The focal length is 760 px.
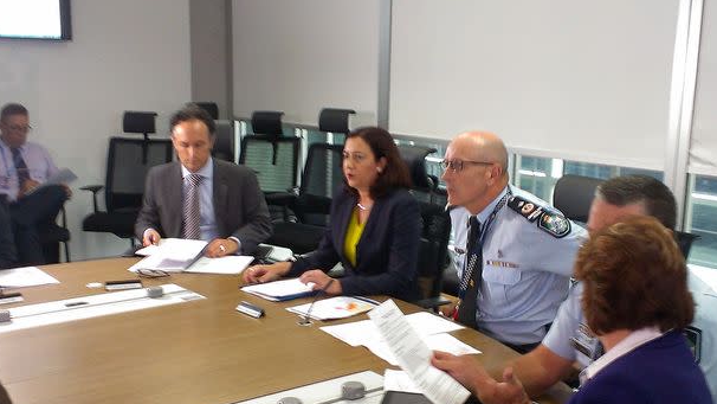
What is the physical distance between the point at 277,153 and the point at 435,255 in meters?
2.71

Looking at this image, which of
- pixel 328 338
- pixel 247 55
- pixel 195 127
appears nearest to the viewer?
pixel 328 338

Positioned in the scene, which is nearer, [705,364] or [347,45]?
[705,364]

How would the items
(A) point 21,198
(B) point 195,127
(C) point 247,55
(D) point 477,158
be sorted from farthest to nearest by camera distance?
(C) point 247,55, (A) point 21,198, (B) point 195,127, (D) point 477,158

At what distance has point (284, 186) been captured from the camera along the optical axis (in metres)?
5.95

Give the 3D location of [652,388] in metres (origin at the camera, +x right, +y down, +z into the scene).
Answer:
(0.48, 0.30, 1.23)

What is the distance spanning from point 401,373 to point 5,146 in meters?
4.57

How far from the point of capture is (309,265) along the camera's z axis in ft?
10.7

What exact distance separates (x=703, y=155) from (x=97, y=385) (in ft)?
9.71

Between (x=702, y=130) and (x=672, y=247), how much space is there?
2.56 meters

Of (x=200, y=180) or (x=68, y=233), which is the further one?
(x=68, y=233)

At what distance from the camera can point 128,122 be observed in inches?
236

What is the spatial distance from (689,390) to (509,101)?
11.1 feet

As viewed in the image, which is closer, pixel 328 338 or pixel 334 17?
pixel 328 338

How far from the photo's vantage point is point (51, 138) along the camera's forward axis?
6016 millimetres

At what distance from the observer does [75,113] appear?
6.11 meters

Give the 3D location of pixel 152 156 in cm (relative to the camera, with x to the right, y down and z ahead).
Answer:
(-166, -36, 606)

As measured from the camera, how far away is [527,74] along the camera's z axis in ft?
14.3

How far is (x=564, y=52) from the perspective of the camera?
417cm

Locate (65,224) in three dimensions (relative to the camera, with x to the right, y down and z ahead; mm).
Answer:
(-2317, 179, 5960)

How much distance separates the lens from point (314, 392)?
186cm

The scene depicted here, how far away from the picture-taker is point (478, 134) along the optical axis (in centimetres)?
278

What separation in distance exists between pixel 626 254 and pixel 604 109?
2869 millimetres
